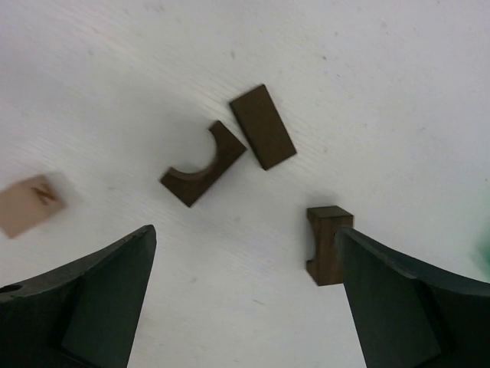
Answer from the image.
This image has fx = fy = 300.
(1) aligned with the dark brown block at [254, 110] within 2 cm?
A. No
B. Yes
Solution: B
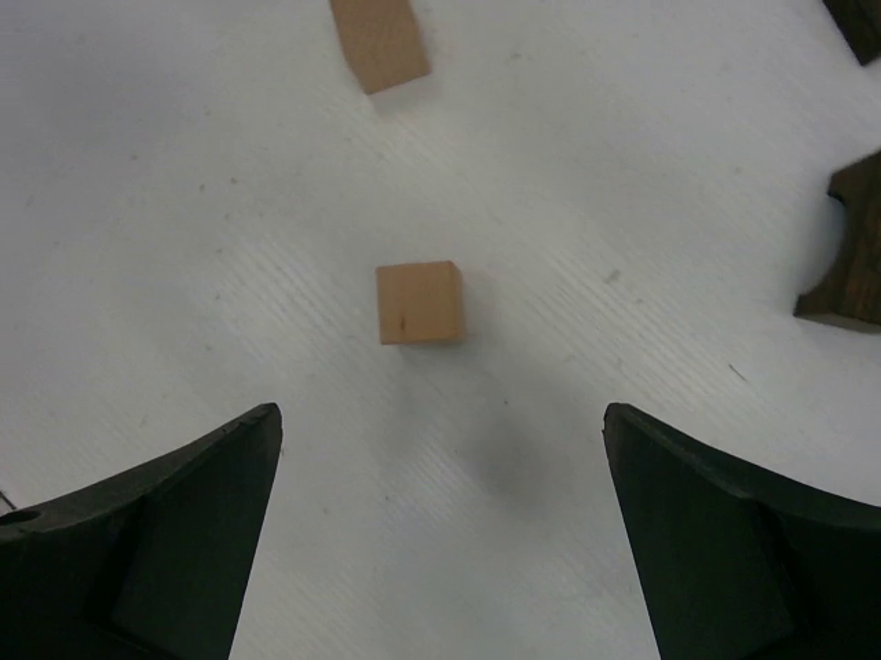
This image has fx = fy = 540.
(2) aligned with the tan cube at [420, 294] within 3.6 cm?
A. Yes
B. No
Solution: A
